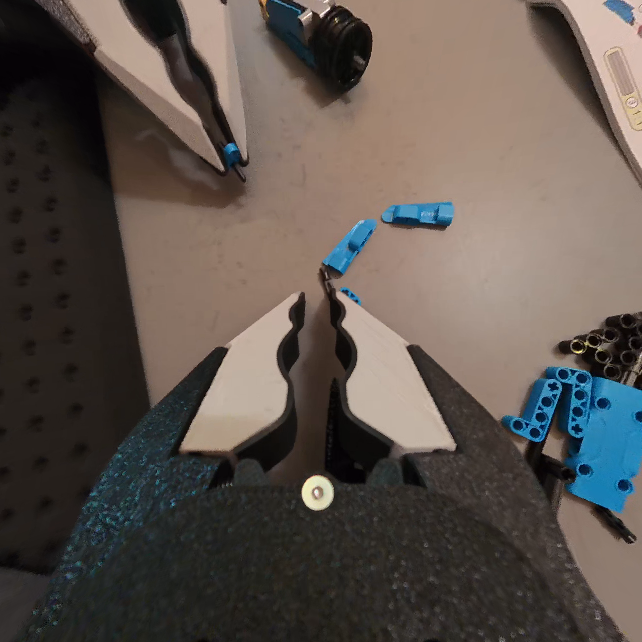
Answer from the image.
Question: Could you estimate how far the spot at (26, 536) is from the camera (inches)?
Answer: 5.4

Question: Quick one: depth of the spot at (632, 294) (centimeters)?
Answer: 13.9

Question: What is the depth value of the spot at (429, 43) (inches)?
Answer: 6.8

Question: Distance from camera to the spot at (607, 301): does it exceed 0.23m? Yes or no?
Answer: No.

